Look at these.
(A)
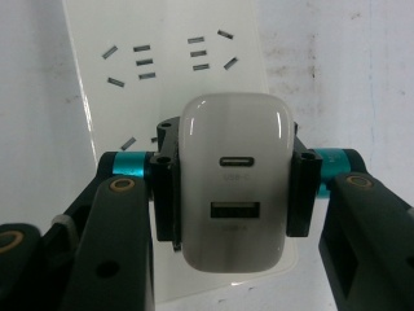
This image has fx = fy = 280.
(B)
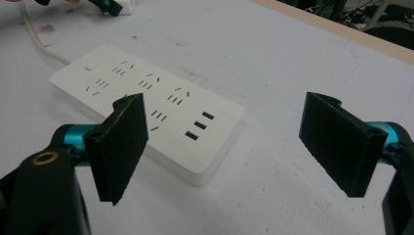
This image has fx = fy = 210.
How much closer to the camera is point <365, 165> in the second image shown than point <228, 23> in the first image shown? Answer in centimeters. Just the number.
5.7
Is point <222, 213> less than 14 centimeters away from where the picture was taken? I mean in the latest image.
no
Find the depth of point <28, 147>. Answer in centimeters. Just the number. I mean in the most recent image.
22.1
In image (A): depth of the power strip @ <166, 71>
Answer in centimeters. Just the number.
12.9
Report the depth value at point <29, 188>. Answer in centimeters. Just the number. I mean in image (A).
14.9
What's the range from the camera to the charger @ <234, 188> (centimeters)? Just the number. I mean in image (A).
8.9
